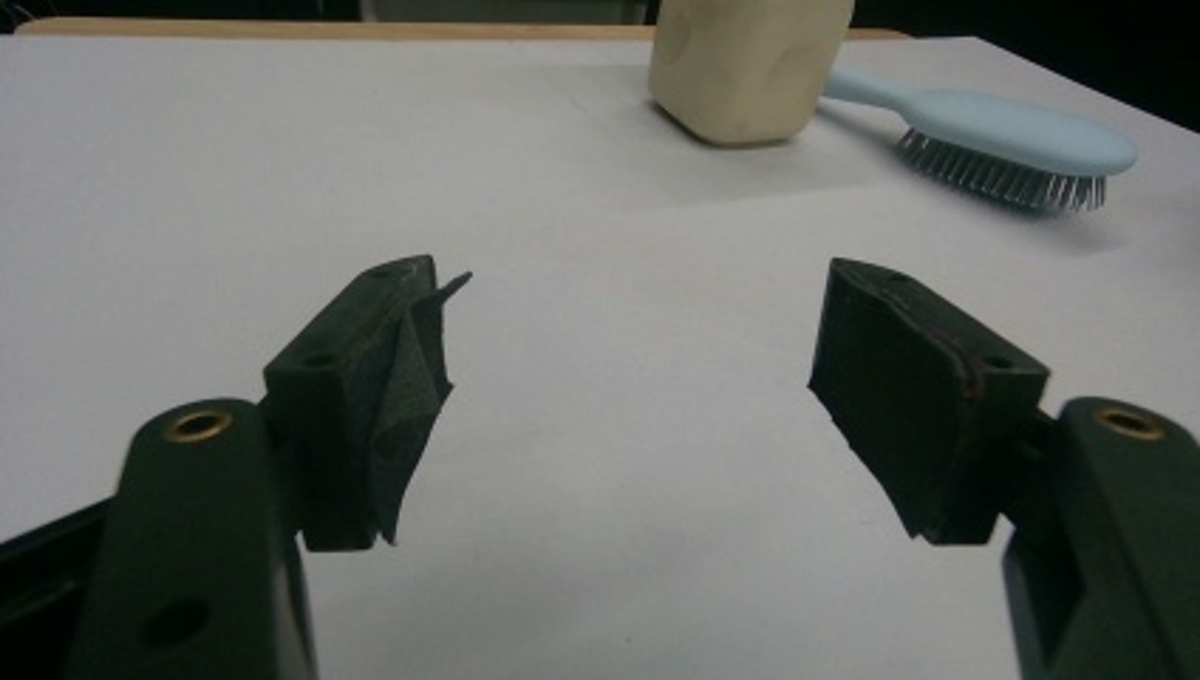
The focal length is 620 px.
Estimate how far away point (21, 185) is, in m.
0.23
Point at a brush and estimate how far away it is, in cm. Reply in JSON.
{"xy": [1017, 151], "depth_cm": 32.2}
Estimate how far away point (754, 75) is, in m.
0.31
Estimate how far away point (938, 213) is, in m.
0.33
